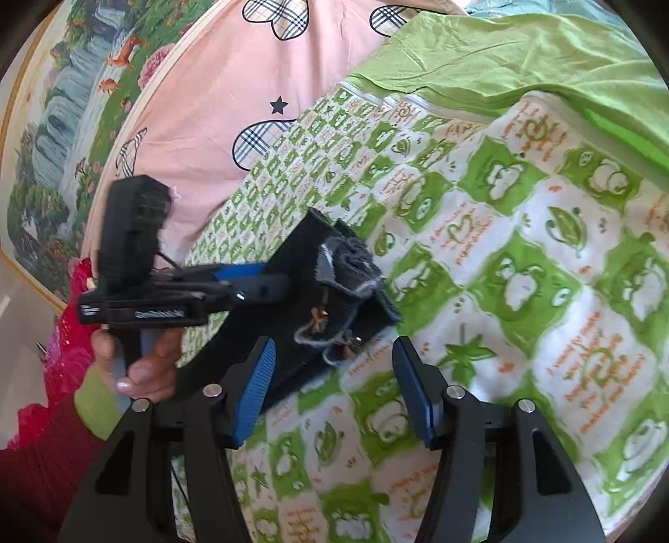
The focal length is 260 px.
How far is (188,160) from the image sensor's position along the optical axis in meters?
0.512

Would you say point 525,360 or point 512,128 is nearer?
point 525,360

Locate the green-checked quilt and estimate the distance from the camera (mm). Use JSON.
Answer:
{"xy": [523, 251], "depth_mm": 88}

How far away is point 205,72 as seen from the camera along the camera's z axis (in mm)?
418

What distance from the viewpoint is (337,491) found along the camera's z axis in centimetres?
9.3

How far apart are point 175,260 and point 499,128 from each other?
77.4 cm

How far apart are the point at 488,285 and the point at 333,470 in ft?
0.374

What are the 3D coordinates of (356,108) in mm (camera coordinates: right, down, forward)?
(41, -278, 362)

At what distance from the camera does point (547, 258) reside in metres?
0.078

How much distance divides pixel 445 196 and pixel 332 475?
0.162 m

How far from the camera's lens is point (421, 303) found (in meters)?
0.118

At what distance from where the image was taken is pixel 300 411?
143mm

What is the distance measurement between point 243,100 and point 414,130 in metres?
0.460

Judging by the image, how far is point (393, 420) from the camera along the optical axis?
97mm

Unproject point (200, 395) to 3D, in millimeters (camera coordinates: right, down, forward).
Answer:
(-43, 39, 70)

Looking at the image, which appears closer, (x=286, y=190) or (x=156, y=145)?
(x=286, y=190)

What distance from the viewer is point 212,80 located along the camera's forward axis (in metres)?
0.426

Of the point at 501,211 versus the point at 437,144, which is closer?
the point at 501,211
